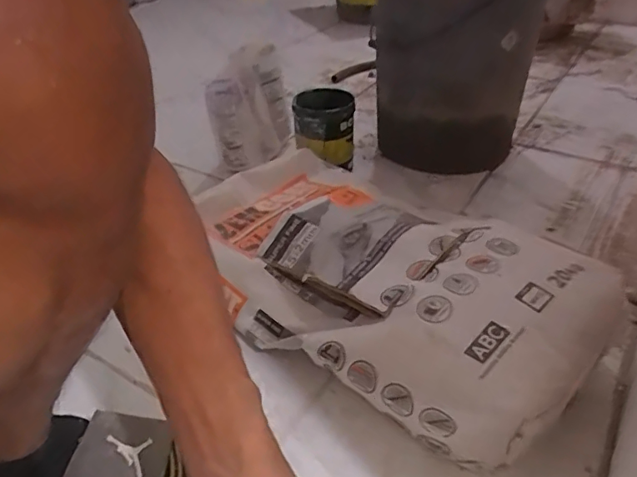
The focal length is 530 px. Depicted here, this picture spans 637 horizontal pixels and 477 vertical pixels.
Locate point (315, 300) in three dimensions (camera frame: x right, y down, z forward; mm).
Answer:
(-3, 70, 596)

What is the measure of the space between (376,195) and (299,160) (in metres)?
0.174

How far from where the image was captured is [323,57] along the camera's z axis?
143.3 cm

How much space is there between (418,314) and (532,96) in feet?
2.894

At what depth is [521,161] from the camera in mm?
926

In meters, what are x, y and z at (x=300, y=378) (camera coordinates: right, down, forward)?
(-0.019, 0.152, 0.573)

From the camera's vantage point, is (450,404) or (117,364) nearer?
(450,404)

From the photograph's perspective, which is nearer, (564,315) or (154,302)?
(154,302)

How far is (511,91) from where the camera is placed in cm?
76.8

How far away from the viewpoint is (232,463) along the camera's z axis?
26.8 cm

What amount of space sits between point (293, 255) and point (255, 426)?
344mm

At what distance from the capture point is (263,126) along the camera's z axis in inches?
36.16

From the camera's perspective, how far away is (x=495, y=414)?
1.388 ft

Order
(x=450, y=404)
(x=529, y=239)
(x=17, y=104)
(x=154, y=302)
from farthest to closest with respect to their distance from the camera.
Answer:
(x=529, y=239), (x=450, y=404), (x=154, y=302), (x=17, y=104)

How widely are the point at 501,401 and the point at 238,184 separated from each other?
0.475 metres

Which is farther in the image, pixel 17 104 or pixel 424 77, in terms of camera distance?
pixel 424 77

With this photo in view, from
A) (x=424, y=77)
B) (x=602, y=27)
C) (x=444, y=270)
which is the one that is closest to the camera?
(x=444, y=270)

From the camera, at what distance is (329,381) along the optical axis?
57.1cm

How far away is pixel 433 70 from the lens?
0.821m

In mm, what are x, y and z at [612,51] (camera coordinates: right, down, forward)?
(873, -556, 1566)

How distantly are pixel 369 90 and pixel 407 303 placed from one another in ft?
2.303

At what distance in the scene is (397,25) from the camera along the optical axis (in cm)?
82.3

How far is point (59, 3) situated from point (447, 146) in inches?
31.00
